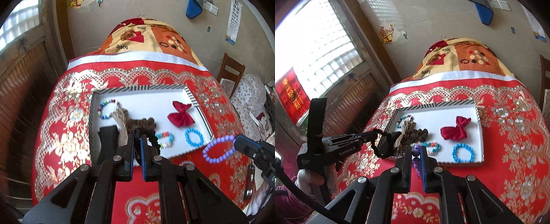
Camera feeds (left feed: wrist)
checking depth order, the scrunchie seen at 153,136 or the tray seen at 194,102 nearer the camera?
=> the scrunchie
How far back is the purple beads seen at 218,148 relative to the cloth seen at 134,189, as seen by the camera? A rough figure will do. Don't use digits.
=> six centimetres
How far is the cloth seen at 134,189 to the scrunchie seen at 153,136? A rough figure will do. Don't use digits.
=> fifteen centimetres
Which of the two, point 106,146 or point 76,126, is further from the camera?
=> point 76,126
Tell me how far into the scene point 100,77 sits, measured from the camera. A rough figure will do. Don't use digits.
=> thirty-six centimetres
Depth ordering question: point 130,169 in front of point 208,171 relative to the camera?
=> yep
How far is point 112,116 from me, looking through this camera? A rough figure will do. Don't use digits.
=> thirty centimetres
